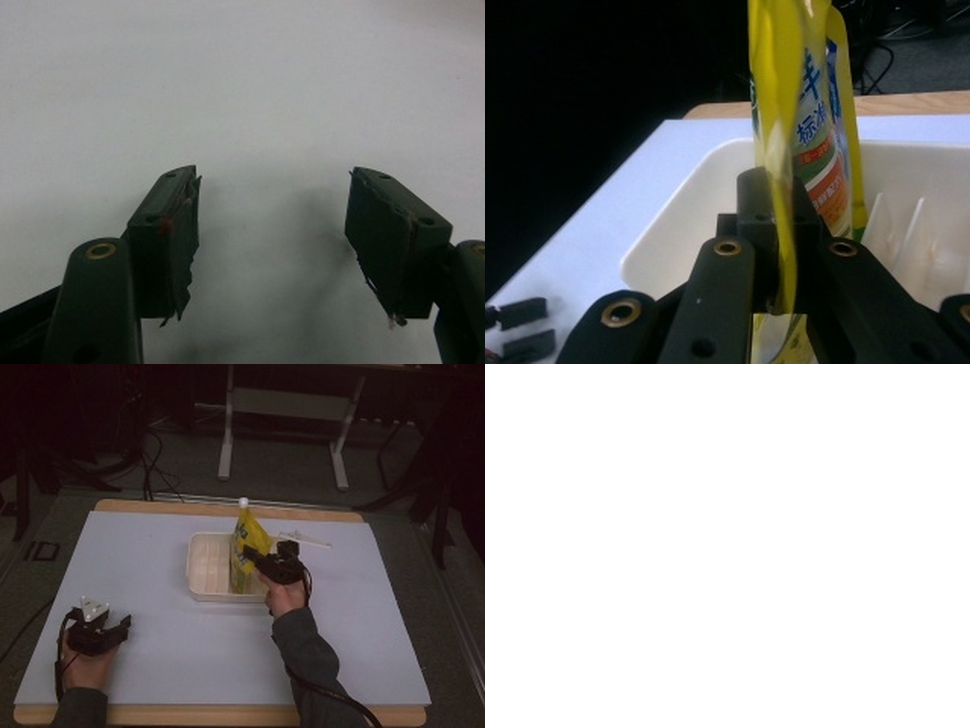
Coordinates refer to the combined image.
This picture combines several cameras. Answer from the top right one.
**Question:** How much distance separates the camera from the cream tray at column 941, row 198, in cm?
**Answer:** Approximately 17.7 cm

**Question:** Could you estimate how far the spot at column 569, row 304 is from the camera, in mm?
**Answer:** Approximately 347 mm

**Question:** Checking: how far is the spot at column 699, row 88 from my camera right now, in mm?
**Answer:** Approximately 1460 mm

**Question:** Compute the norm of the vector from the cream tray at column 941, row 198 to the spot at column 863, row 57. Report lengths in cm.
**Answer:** Approximately 159.6 cm

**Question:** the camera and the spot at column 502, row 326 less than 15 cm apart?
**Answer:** Nope

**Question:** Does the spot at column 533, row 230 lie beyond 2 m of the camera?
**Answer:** Nope

